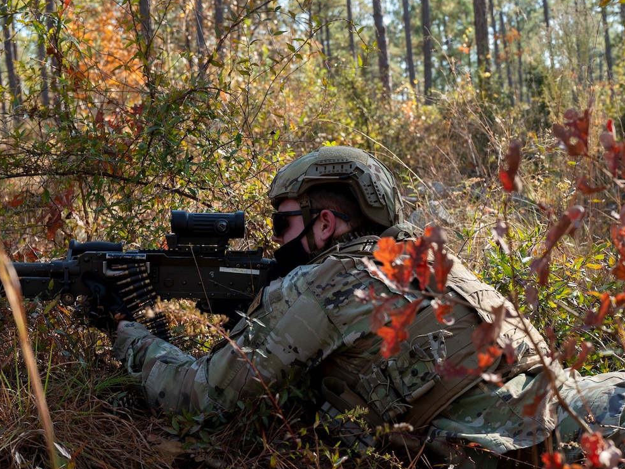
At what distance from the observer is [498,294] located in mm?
3016

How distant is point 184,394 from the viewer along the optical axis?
126 inches

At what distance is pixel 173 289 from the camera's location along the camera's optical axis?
149 inches

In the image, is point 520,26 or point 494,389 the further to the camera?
point 520,26

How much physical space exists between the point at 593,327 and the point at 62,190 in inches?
147

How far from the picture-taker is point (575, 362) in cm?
180

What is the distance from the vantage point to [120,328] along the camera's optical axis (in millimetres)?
3651

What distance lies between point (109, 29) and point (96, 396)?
43.7 ft

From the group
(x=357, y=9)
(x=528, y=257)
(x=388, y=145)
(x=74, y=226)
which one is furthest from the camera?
(x=357, y=9)

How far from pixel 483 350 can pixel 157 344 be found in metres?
2.15

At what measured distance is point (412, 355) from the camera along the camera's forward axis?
2978mm

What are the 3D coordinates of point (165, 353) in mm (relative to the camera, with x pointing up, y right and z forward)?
(-502, -618, 3409)

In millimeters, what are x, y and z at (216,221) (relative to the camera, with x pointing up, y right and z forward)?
(54, -429, 3660)

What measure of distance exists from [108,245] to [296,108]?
5868mm

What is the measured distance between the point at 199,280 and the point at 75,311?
2.05ft

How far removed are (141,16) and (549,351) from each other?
11.7 ft

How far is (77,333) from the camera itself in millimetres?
3883

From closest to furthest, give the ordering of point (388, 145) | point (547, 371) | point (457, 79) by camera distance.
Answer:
point (547, 371)
point (457, 79)
point (388, 145)

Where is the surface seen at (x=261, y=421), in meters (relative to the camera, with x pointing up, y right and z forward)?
(-0.74, -0.20, 3.20)

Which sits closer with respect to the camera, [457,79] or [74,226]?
[74,226]

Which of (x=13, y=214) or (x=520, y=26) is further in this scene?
(x=520, y=26)

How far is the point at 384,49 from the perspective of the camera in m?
23.8

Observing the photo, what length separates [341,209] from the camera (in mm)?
3428
